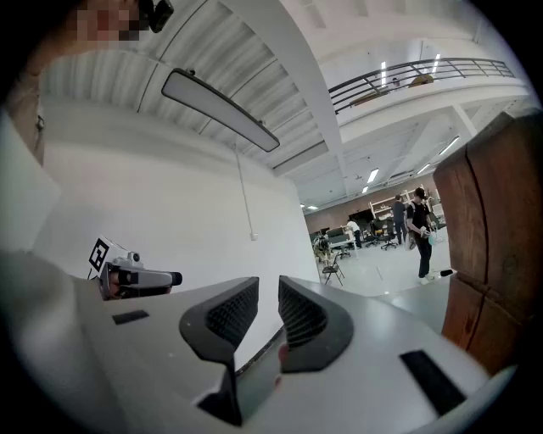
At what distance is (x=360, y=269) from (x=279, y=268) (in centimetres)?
304.8

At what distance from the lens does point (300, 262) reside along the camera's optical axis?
234.8 cm

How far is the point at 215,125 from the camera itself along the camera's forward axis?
123.8cm

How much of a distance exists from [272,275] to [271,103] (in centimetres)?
206.2

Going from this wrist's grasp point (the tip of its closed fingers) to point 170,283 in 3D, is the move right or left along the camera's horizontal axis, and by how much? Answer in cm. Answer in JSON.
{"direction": "left", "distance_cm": 16.3}

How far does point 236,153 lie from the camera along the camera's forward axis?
171.7 centimetres

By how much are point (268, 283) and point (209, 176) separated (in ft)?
4.66

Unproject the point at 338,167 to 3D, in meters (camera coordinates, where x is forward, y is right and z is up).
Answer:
(3.099, 1.768, 1.272)

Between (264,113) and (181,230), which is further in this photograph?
(264,113)

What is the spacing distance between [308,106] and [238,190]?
1.31 metres

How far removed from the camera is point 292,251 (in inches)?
86.90

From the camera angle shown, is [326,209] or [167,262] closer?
[167,262]

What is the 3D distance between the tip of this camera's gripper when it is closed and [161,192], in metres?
1.14

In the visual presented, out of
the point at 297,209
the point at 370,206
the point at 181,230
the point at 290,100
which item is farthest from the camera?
the point at 370,206

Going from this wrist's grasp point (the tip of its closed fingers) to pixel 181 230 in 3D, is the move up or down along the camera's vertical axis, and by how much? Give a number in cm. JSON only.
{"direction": "down", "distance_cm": 7.4}

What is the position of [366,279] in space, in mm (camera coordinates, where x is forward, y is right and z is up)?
(2528, 2296, -1573)

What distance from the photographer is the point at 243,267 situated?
4.192ft

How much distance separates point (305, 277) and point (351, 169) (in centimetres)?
327.5

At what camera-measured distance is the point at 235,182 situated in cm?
155.1

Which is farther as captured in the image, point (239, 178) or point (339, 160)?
point (339, 160)

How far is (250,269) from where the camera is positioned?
133.8 centimetres

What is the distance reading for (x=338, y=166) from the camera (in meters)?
3.05

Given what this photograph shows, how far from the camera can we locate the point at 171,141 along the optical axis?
3.146ft

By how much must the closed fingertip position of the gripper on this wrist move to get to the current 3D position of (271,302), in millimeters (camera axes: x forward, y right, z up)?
(1308, -3, -1030)

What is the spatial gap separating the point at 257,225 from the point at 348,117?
7.053ft

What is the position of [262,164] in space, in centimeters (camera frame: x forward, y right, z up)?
(227.9, -17.1, 94.3)

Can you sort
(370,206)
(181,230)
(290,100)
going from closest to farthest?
(181,230)
(290,100)
(370,206)
